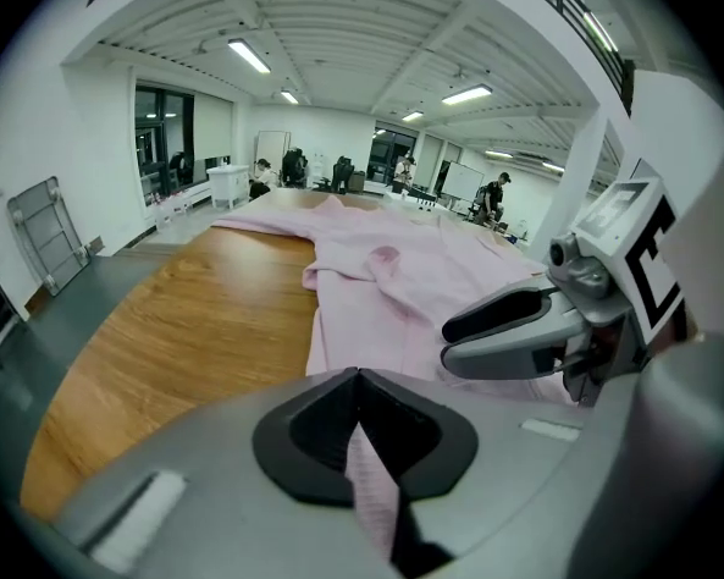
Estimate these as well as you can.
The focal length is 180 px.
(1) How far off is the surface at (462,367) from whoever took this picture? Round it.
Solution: 0.12 meters
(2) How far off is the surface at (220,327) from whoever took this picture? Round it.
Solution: 0.15 meters
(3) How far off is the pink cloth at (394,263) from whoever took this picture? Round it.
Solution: 0.28 meters
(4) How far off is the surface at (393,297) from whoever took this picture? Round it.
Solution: 0.22 meters
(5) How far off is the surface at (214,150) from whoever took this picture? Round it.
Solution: 3.12 meters
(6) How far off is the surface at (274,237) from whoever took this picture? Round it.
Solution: 0.30 meters
